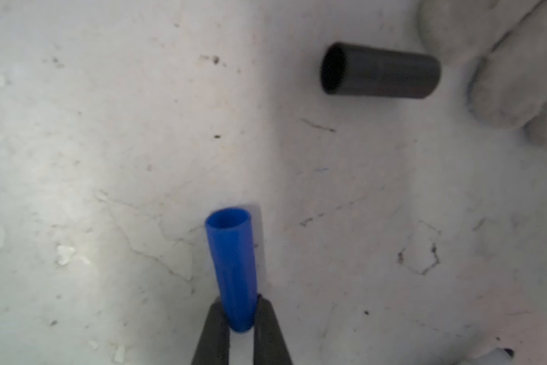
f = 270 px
Question: right or left: where does the black cap near (380, 69) have to go to get to the blue cap near (232, 257)? Format: JSON
Answer: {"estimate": "left"}

Question: Up or down: where is the black cap near (380, 69) in the image relative to the blue cap near (232, 257)? Format: JSON
Answer: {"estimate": "up"}

